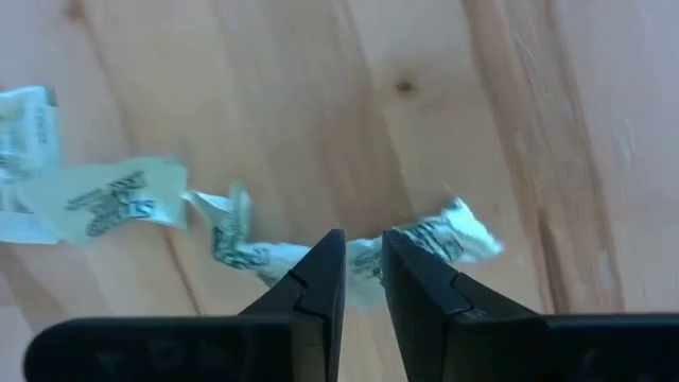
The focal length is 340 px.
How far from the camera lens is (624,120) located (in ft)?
0.339

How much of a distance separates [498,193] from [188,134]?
0.109m

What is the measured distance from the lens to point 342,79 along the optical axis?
0.113 metres

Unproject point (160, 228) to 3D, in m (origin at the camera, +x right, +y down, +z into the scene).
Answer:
(-0.068, 0.015, 0.133)

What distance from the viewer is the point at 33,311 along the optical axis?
151 millimetres

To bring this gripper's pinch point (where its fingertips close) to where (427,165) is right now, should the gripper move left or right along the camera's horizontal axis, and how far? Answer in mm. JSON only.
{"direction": "right", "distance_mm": 19}

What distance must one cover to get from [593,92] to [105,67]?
6.40 inches

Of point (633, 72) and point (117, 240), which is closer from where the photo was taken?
point (633, 72)

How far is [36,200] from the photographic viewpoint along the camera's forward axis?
0.132m

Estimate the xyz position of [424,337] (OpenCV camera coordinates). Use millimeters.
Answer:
(19, 32, 73)

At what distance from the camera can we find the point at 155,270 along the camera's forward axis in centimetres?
13.8

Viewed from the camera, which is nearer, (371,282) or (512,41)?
(512,41)

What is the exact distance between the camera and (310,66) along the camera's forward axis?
0.373ft

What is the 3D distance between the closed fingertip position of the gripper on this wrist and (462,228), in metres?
0.031

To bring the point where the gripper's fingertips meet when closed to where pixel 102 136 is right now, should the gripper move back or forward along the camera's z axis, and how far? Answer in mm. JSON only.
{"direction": "forward", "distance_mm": 20}

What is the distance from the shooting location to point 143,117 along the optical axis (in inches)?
4.94

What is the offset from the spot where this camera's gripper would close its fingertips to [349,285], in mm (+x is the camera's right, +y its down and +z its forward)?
(-6, 17, 17)

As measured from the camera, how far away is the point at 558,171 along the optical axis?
10.9 cm

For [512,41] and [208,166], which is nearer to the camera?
[512,41]

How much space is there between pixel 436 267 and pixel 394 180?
0.043 m

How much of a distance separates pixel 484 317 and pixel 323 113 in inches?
3.15

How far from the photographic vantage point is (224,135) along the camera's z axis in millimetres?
123

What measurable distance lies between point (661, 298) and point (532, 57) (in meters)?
0.089

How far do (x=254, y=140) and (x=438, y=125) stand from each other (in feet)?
0.205

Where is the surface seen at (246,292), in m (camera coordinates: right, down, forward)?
(-0.035, 0.040, 0.134)
